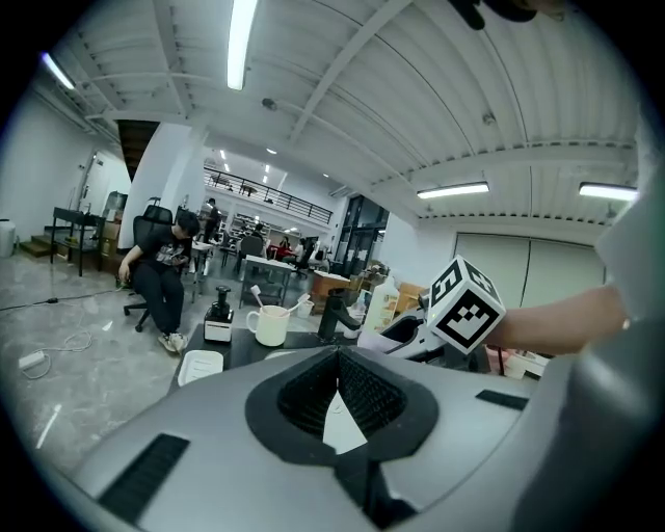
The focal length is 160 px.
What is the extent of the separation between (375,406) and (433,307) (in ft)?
0.454

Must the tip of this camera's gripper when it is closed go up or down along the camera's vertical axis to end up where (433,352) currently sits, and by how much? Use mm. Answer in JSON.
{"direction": "down", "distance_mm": 47}

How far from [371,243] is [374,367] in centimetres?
532.3

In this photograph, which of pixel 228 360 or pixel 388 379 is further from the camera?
pixel 228 360

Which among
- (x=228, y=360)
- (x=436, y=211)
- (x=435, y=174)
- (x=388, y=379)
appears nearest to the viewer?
(x=388, y=379)

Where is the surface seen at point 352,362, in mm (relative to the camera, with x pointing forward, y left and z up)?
(85, -10, -55)

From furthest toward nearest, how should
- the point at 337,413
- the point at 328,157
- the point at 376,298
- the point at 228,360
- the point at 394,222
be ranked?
the point at 394,222, the point at 328,157, the point at 376,298, the point at 228,360, the point at 337,413

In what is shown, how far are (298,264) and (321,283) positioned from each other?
1576mm

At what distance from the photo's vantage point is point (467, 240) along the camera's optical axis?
3.134 metres

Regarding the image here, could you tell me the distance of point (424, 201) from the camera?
122.50 inches

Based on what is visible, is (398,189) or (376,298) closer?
(376,298)

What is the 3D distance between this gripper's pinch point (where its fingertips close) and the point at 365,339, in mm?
156

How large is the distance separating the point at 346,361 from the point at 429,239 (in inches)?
179.34

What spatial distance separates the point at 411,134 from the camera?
1.555m

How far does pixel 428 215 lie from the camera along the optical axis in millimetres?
3757

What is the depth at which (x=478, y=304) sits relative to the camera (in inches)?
4.82

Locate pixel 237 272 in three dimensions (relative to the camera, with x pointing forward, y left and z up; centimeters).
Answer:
(302.0, 209.6, -6.8)

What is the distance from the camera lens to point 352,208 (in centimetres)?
560.5

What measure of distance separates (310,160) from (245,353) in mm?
3012

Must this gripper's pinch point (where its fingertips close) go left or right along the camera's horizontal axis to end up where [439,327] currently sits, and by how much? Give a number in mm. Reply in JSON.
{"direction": "right", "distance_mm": 101}

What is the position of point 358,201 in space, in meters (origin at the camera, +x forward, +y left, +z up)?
(5.439, -0.834, 2.508)

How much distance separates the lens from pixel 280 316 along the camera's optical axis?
42.3cm

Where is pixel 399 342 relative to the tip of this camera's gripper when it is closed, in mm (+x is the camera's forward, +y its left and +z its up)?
(145, -105, -77)

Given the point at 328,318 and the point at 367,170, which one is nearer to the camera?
the point at 328,318

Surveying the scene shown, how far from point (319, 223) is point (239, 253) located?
3.033m

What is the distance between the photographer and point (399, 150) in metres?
1.928

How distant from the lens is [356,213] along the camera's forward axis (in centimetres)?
547.7
